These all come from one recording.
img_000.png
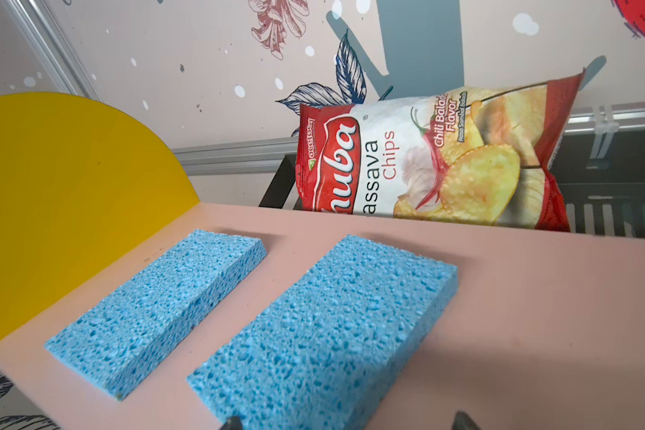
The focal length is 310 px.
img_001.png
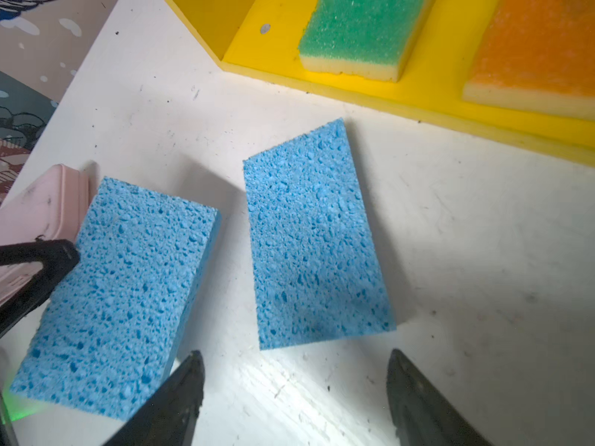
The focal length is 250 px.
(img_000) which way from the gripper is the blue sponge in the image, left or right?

Left.

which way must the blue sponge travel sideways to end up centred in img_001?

Right.

